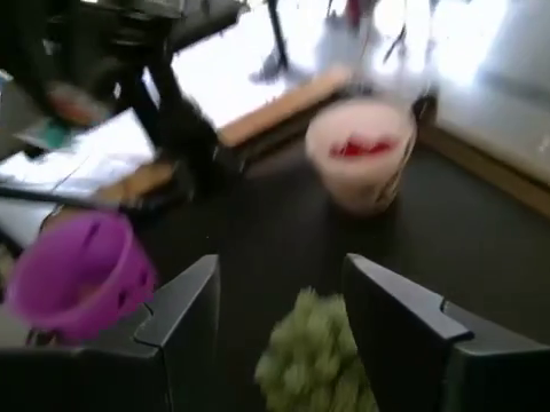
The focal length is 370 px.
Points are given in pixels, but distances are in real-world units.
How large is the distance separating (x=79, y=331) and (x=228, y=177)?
36.7 cm

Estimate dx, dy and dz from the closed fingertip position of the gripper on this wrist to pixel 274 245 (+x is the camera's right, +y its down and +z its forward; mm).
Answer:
(-6, 43, 477)

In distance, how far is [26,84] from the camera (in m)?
0.23

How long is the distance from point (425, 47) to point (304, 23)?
120.9 cm

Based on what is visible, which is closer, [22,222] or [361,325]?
[361,325]

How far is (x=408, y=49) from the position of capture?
2625mm

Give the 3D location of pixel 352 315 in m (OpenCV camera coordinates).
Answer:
(0.020, 0.028, 0.098)

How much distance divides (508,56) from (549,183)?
219.3 cm

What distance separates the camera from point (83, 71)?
0.759 ft

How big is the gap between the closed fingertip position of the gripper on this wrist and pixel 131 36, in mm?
269

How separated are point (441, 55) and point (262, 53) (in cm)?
133.9

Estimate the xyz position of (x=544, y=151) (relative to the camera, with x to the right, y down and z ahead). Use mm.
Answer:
(1208, -245, 1736)

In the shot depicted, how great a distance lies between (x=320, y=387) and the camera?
313 mm

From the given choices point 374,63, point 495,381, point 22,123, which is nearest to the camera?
point 495,381

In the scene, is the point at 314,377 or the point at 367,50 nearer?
the point at 314,377

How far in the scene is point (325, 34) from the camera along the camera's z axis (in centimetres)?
308.0

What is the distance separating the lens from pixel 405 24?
112.41 inches

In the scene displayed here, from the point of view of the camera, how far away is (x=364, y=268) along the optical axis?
95 mm

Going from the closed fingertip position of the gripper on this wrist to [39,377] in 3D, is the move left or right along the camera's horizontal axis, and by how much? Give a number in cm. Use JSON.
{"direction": "left", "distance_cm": 2.6}

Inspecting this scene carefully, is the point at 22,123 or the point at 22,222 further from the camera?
the point at 22,123

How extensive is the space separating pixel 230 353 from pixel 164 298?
0.44m

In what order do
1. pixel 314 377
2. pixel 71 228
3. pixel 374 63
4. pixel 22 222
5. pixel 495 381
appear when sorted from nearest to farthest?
pixel 495 381 → pixel 314 377 → pixel 71 228 → pixel 22 222 → pixel 374 63

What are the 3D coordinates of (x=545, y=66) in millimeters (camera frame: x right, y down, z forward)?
(1495, -771, 2137)

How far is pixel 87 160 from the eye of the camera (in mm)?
2547

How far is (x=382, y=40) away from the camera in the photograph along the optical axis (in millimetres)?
2787

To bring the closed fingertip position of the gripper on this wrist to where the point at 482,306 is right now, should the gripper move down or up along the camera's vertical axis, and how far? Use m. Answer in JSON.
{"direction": "down", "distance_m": 0.101}

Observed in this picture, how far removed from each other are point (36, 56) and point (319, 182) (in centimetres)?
49.8
